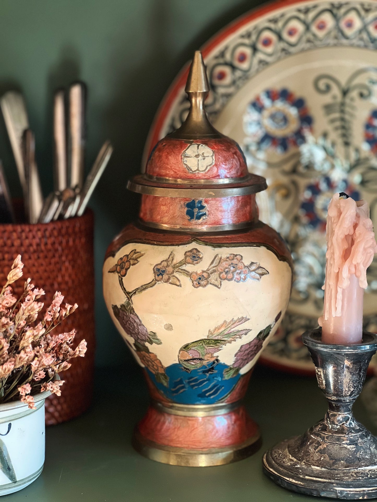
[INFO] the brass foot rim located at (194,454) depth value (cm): 61.4
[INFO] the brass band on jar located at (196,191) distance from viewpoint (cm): 58.9
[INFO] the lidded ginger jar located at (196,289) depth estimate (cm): 57.7
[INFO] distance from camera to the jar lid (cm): 59.5
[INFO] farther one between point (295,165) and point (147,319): point (295,165)
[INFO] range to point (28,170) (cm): 67.6
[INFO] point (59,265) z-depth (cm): 64.6
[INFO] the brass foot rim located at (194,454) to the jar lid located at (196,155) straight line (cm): 17.6
